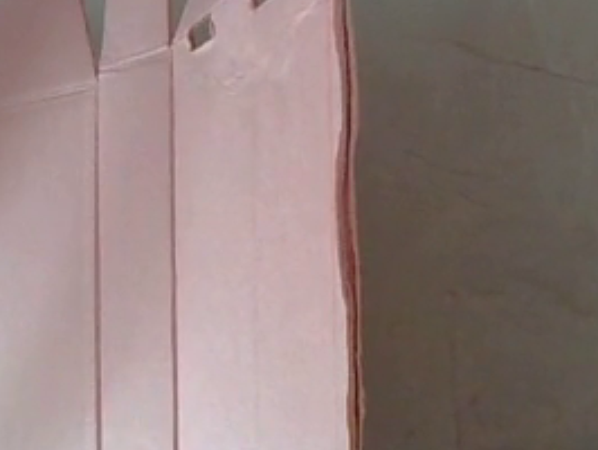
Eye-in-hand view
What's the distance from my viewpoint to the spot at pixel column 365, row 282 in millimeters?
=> 238 millimetres from the camera.
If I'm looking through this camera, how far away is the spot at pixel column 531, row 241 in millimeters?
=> Estimated at 211 millimetres.
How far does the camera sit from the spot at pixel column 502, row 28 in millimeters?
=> I'd estimate 229 millimetres.
